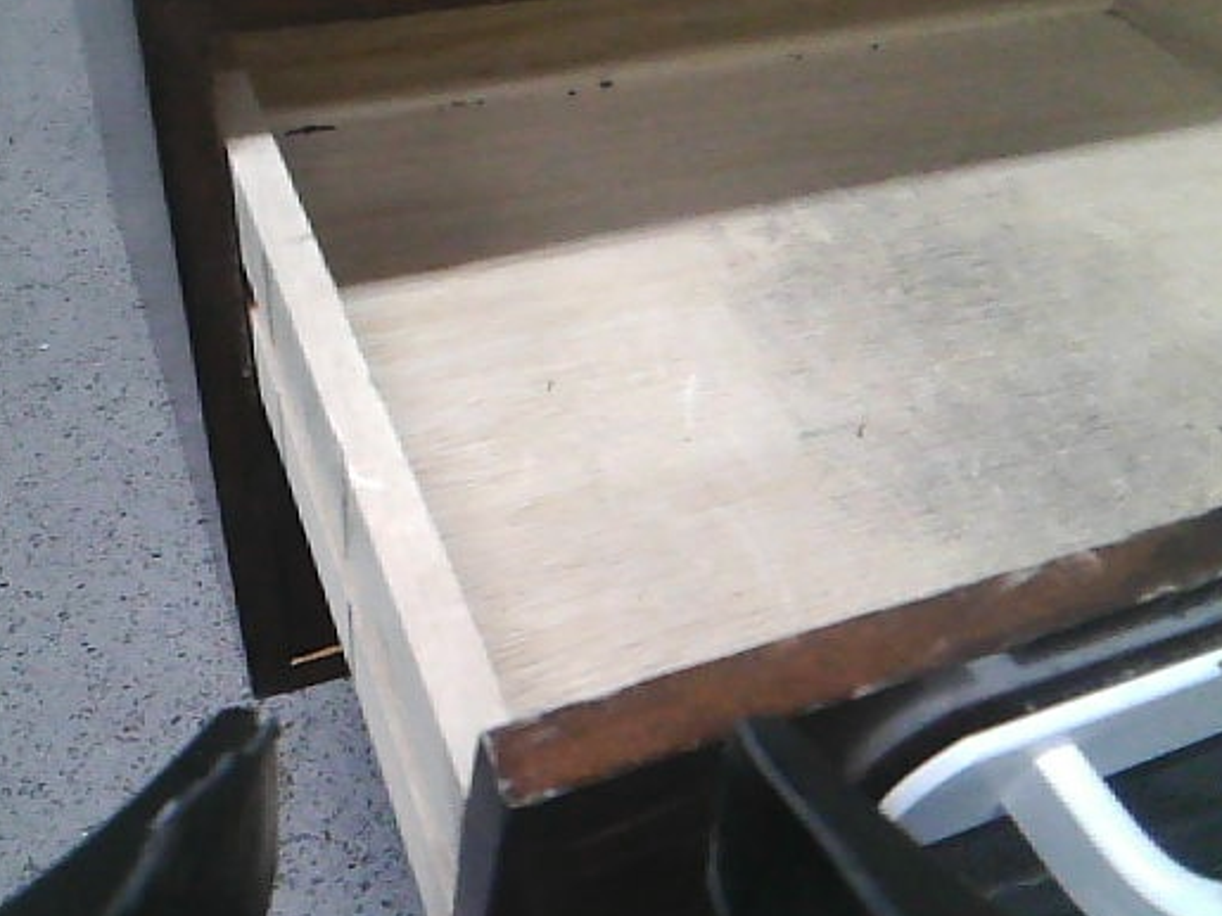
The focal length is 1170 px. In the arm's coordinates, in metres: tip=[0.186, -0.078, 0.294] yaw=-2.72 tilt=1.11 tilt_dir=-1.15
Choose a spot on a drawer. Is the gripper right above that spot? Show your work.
Drawer: at (755, 338)
Where the gripper would land: (497, 847)
Offset right in the image ≈ 0.062 m
Offset up in the image ≈ 0.158 m
Image right, in the arm's axes = (cos(yaw), sin(yaw)) = (cos(-2.72), sin(-2.72)) = (-0.912, -0.409)
Image up, in the arm's axes = (-sin(yaw), cos(yaw)) = (0.409, -0.912)
Move = offset right × image right + offset up × image up = 0.062 × (-0.912, -0.409) + 0.158 × (0.409, -0.912) = (0.008, -0.169) m
Goal = tip + move = (0.186, -0.078) + (0.008, -0.169) = (0.194, -0.247) m
Length of the move = √(0.008² + (-0.169)²) = 0.169 m
Lined up (within 0.02 m)? 0.169 ≥ 0.02, so no
